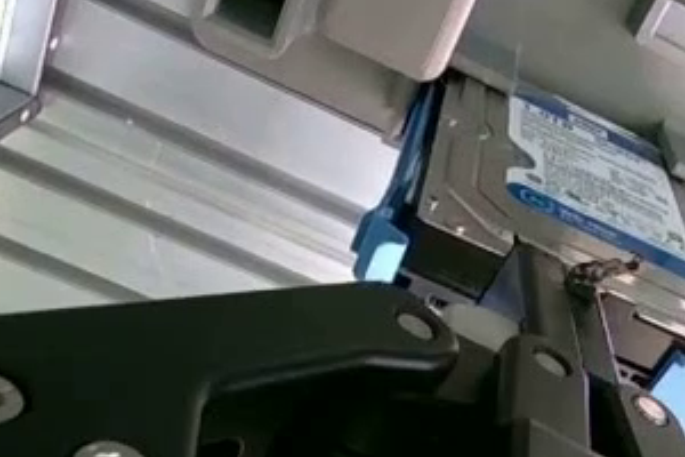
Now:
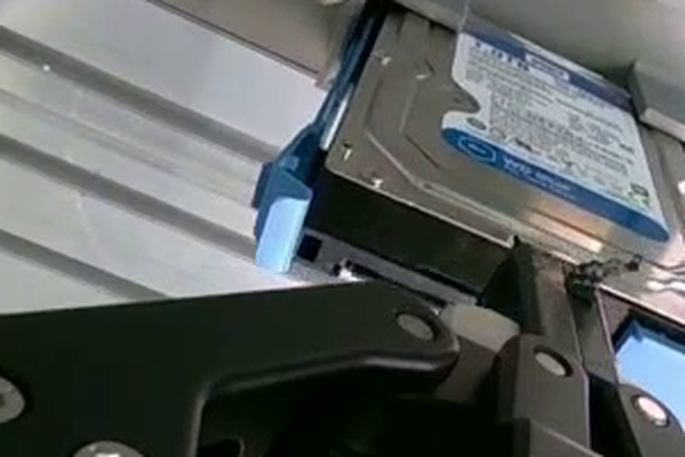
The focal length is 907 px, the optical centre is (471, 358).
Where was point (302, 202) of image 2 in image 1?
[401, 246]
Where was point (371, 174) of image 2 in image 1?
[455, 223]
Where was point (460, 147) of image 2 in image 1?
[522, 199]
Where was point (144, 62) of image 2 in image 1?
[219, 118]
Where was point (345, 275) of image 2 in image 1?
hidden
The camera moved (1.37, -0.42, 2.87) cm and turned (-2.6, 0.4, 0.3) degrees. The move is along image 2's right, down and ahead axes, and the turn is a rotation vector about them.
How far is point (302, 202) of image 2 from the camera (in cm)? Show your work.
In image 1: (401, 246)
Lens distortion: small
With the camera's turn undone = (401, 246) rotated by (2.6, -0.4, -0.3) degrees = (393, 204)
Disparity in x = 393 − 302 = 91 px
Pixels from centre = 393 − 471 = -78 px
Depth = (focal length × move right − pixels from centre × move ahead) / disparity = (907 × 1.37 − (-78) × 2.87) / 91 = (1242.59 − (-223.86)) / 91 = 1466.45 / 91 = 16.1 cm
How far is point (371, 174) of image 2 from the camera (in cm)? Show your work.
In image 1: (455, 223)
Lens distortion: small
With the camera's turn undone = (455, 223) rotated by (2.6, -0.4, -0.3) degrees = (448, 181)
Disparity in x = 448 − 371 = 77 px
Pixels from centre = 448 − 471 = -23 px
Depth = (focal length × move right − pixels from centre × move ahead) / disparity = (907 × 1.37 − (-23) × 2.87) / 77 = (1242.59 − (-66.01)) / 77 = 1308.6 / 77 = 17.0 cm
